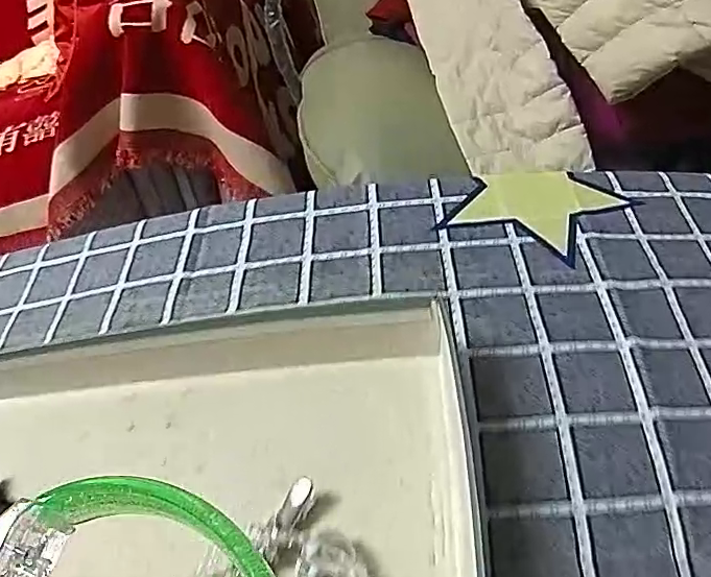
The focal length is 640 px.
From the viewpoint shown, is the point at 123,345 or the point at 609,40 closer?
the point at 123,345

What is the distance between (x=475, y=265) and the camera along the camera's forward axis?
351 millimetres

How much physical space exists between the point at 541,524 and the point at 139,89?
79.8 cm

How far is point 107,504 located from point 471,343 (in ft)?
0.696

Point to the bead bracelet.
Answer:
(340,567)

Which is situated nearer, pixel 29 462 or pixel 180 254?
pixel 29 462

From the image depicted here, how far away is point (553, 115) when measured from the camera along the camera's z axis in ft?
1.843

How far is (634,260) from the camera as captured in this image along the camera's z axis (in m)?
0.342

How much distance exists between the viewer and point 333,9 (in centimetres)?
100.6

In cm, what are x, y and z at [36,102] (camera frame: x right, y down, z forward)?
(-54.8, -36.6, 102.9)

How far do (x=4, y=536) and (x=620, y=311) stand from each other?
291 mm

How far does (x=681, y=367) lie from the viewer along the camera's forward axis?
0.280 meters

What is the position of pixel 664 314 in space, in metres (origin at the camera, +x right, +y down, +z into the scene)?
(0.160, 0.005, 0.308)

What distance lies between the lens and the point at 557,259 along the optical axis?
349 mm

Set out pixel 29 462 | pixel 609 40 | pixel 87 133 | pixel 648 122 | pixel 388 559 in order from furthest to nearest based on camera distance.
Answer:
pixel 87 133
pixel 648 122
pixel 609 40
pixel 29 462
pixel 388 559

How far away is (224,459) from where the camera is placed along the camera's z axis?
0.268 meters

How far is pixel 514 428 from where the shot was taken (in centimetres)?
26.5

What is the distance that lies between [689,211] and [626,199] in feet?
0.140
